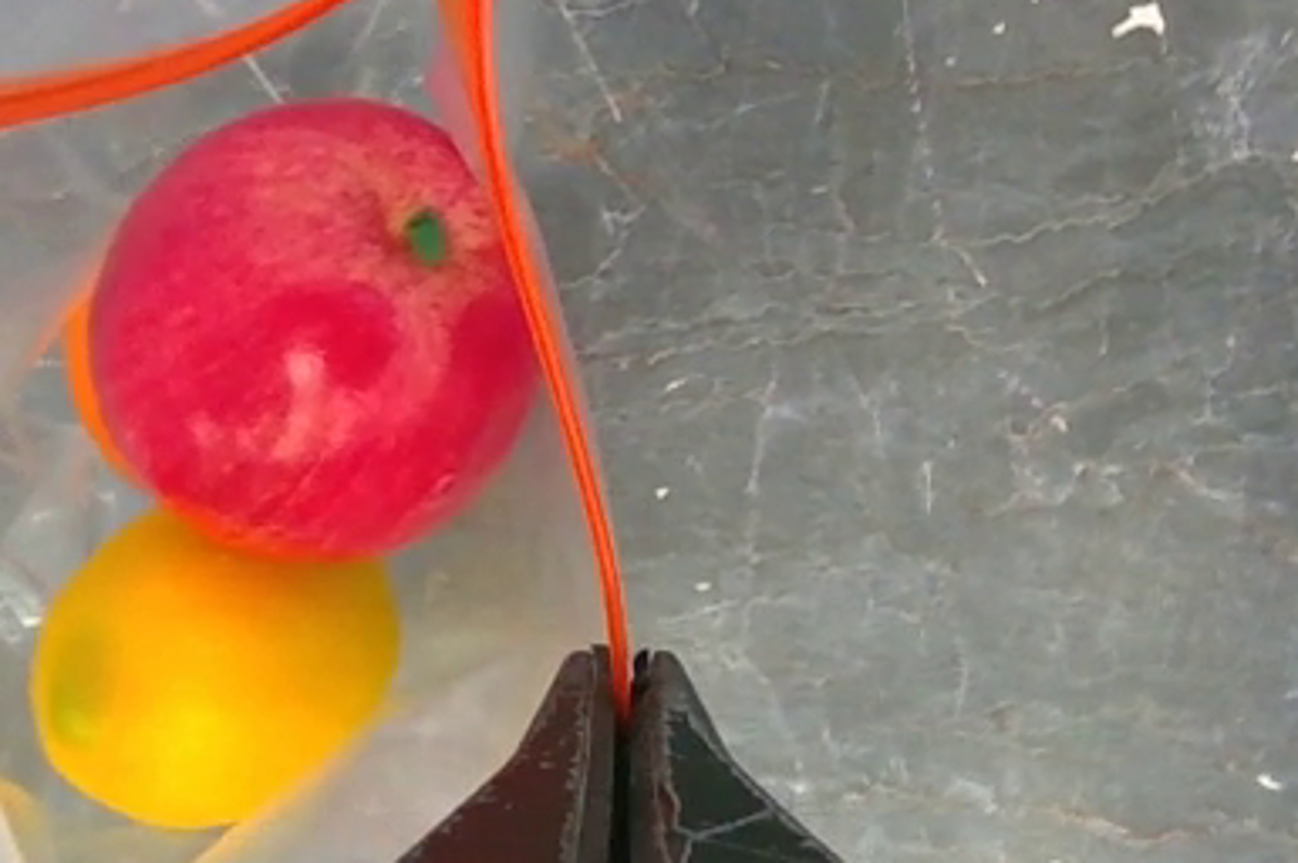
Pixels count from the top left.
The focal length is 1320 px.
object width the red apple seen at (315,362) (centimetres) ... 6.9
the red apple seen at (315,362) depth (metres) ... 0.206
